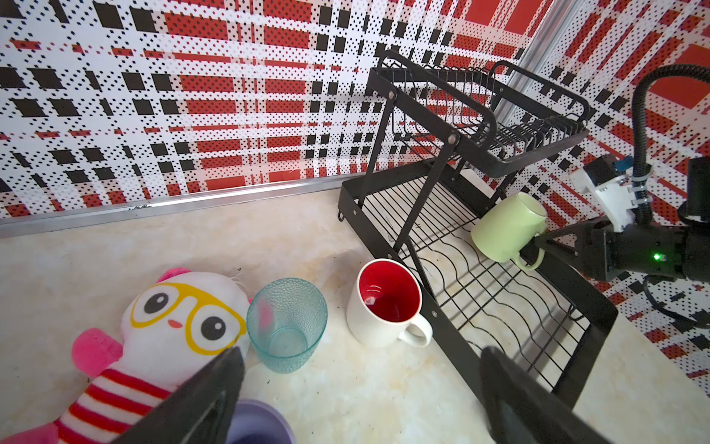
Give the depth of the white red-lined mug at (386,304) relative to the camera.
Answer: I'd say 0.372m.
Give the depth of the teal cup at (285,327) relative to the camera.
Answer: I'd say 0.326m.
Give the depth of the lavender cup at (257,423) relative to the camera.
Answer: I'd say 0.195m.
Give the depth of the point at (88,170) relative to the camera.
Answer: I'd say 0.375m.
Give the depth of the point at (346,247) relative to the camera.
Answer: I'd say 0.441m.
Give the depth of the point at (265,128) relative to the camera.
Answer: I'd say 0.458m.
